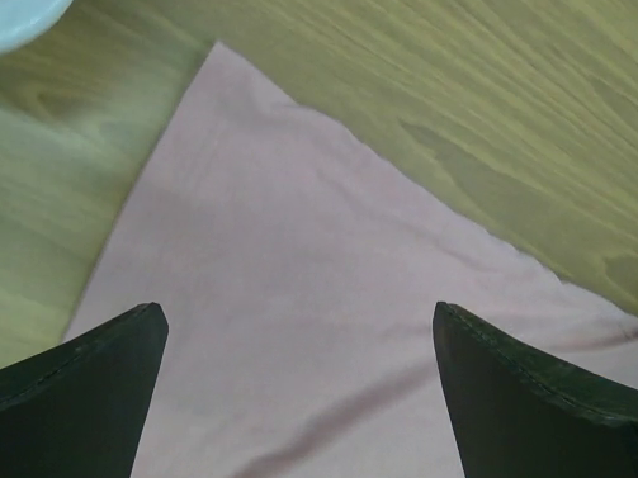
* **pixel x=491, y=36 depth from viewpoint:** 29.9 centimetres
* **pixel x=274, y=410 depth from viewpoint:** 28.4 centimetres
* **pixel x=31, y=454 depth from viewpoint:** 8.0 centimetres
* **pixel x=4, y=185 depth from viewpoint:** 22.6 centimetres
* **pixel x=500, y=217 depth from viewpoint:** 31.7 centimetres
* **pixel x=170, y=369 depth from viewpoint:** 26.1 centimetres
